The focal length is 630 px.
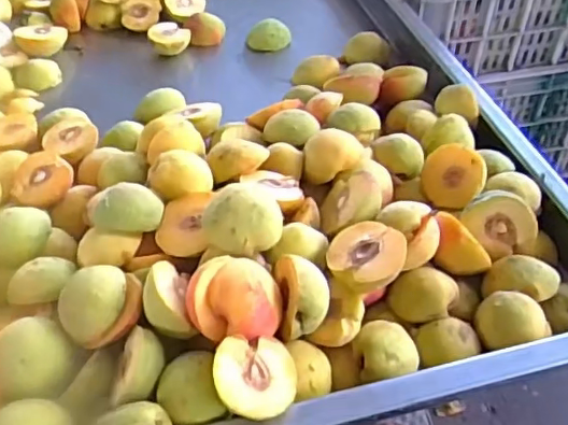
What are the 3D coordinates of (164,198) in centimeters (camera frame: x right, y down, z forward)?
(-10.8, -1.3, 56.3)

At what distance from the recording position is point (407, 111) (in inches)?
28.79

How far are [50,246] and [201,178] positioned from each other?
0.15 meters

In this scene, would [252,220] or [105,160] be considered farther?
[105,160]

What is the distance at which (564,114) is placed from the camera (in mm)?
1272

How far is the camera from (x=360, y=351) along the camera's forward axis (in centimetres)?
48.8

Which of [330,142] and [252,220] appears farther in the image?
[330,142]

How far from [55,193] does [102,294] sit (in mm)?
185

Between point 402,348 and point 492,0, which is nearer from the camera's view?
point 402,348

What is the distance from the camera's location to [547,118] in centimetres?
126.1

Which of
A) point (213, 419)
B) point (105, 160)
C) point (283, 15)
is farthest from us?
point (283, 15)

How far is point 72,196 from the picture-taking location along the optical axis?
24.62 inches

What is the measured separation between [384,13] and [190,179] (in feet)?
1.60

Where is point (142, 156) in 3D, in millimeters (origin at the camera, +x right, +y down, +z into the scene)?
(-141, -56, 622)

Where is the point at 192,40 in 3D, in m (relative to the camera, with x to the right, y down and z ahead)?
(-0.133, -0.249, 0.894)

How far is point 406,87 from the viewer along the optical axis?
758mm

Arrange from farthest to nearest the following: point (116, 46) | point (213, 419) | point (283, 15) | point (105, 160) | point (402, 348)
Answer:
1. point (283, 15)
2. point (116, 46)
3. point (105, 160)
4. point (402, 348)
5. point (213, 419)

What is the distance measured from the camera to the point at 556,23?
3.540 ft

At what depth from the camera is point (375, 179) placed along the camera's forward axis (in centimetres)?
59.3

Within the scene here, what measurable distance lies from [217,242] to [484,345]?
0.23 meters

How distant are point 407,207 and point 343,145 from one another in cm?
11.2

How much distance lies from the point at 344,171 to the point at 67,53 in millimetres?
504

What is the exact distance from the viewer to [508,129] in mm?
667
